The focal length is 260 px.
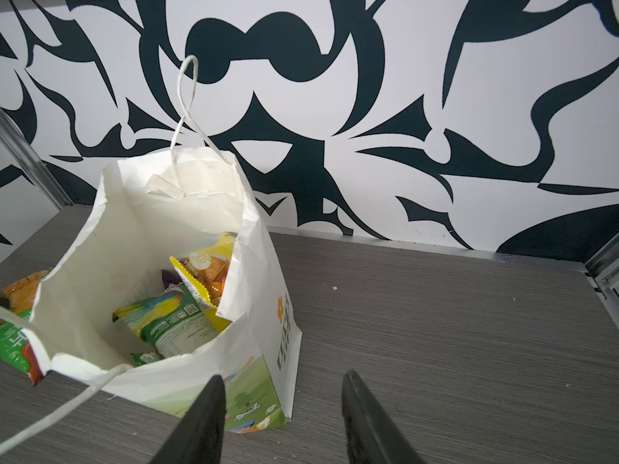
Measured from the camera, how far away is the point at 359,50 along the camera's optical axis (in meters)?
0.358

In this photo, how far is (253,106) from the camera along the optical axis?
42.8 cm

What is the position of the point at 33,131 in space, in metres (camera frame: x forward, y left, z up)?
(0.528, 0.626, 0.215)

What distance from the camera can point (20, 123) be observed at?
51.8 cm

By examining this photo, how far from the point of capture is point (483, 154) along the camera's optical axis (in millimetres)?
424

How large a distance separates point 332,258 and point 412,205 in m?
0.172

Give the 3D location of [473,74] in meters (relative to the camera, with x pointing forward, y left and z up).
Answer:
(0.360, -0.208, 0.190)

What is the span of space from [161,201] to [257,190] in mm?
256

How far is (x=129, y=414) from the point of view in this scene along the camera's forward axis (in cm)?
31.9

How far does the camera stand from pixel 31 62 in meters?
0.428

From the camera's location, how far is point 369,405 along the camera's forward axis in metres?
0.075

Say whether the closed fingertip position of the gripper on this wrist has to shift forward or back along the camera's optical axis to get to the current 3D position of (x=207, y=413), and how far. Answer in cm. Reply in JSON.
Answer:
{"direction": "back", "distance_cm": 1.9}

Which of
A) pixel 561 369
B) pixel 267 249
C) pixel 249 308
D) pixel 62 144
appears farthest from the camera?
pixel 62 144

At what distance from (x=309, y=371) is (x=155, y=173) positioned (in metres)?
0.309

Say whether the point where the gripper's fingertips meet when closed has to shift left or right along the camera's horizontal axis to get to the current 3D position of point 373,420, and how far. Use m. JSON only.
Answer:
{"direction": "right", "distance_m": 0.027}

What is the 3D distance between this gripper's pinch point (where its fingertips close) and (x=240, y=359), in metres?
0.092

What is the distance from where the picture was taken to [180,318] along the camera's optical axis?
9.97 inches

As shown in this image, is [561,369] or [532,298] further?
[532,298]

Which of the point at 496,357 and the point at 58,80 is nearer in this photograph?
the point at 496,357

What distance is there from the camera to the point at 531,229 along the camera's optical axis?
490mm

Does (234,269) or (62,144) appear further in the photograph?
(62,144)

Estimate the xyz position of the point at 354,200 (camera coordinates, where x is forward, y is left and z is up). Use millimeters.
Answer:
(513, -82, 56)

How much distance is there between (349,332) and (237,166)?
285 mm

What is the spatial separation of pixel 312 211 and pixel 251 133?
7.33 inches

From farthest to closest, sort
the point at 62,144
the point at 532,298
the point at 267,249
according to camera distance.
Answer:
the point at 62,144 → the point at 532,298 → the point at 267,249

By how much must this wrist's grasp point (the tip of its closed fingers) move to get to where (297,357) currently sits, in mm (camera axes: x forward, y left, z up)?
(277, 8, -118)

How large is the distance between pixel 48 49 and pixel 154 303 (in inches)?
19.29
